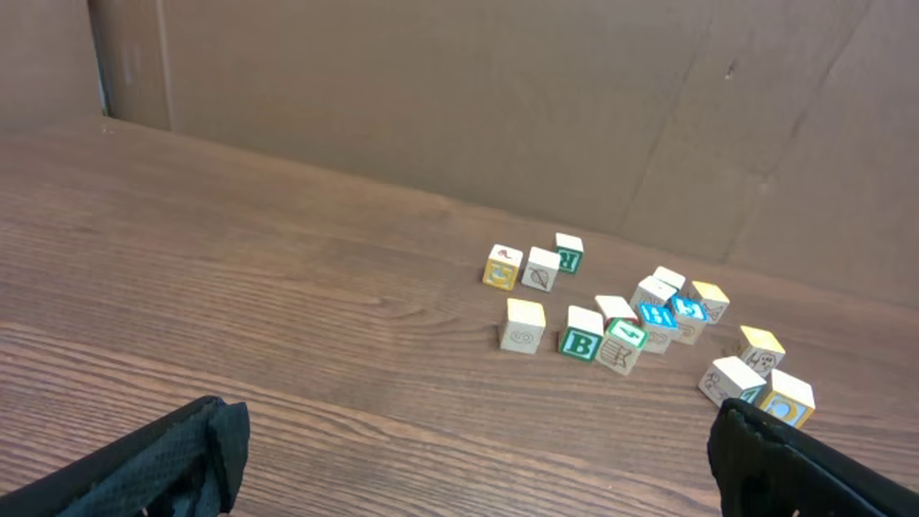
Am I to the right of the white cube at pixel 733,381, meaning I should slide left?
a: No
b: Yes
a
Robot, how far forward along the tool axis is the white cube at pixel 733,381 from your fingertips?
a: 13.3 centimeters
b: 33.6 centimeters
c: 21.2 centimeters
c
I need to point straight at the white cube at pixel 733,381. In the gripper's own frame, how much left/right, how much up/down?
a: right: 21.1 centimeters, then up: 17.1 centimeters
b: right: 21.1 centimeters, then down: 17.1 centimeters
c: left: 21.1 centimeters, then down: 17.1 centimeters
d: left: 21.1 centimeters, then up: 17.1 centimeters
b
